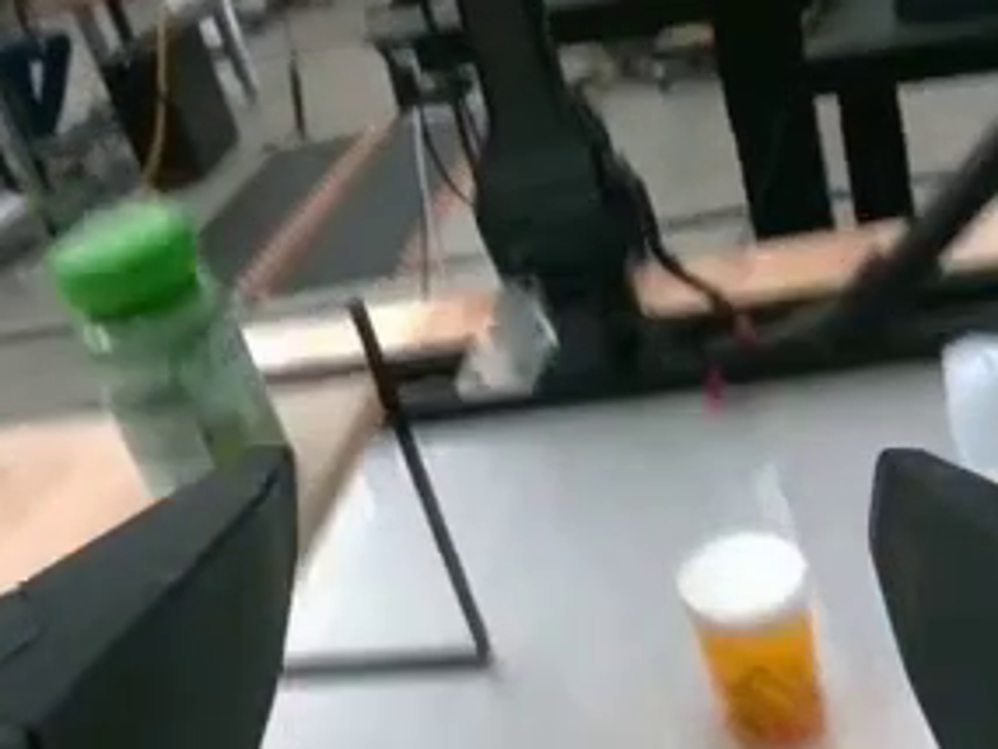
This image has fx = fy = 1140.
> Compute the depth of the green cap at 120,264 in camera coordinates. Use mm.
344 millimetres
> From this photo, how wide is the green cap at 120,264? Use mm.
43 millimetres
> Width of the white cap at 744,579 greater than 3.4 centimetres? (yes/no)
yes
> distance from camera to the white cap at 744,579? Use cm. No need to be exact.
40 centimetres
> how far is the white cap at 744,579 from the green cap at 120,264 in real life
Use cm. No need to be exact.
23 centimetres
